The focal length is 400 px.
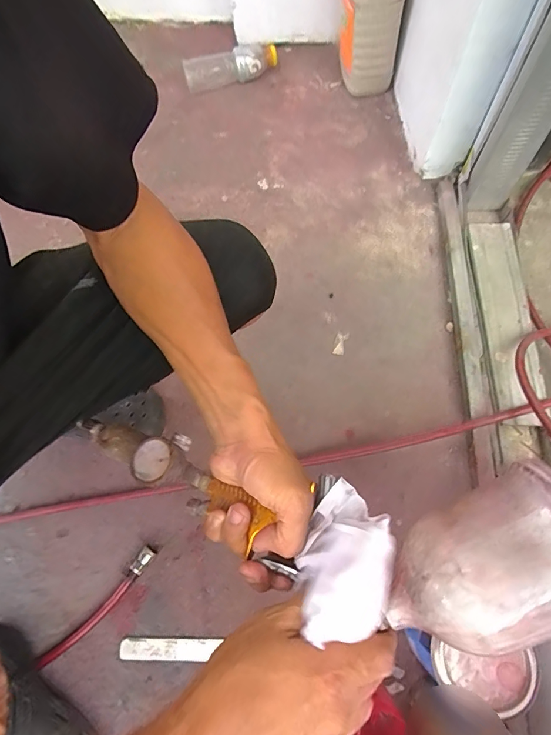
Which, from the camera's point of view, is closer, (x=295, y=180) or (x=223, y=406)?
(x=223, y=406)

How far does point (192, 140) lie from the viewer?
93.6 cm

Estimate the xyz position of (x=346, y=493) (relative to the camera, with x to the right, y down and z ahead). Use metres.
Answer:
(0.056, 0.098, 0.313)

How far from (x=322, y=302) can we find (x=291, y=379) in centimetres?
16.1

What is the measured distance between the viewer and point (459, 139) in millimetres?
725

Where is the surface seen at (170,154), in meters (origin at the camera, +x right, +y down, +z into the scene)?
(-0.238, -0.480, 0.906)

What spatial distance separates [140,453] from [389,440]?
42.0 cm

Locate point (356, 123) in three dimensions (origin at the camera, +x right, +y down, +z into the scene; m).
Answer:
(0.188, -0.563, 0.925)

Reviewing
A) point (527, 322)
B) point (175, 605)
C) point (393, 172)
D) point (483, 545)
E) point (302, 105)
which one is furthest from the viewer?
point (302, 105)

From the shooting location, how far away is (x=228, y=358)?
1.118 ft

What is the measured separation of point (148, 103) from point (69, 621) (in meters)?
0.656

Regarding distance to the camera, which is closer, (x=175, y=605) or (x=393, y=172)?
(x=175, y=605)

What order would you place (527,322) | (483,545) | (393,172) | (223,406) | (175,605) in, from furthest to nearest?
(393,172), (527,322), (175,605), (223,406), (483,545)

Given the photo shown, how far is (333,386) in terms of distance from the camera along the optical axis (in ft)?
2.245

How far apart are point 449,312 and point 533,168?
36.0 centimetres

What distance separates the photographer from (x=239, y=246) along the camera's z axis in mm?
449

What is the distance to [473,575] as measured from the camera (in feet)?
0.773

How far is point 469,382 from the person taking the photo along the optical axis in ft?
2.136

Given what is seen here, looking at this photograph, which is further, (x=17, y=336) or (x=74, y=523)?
(x=74, y=523)

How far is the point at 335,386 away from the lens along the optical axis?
685 mm

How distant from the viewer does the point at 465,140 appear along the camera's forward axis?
2.397ft

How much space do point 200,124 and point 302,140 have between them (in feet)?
0.814

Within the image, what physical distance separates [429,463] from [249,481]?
1.392 ft
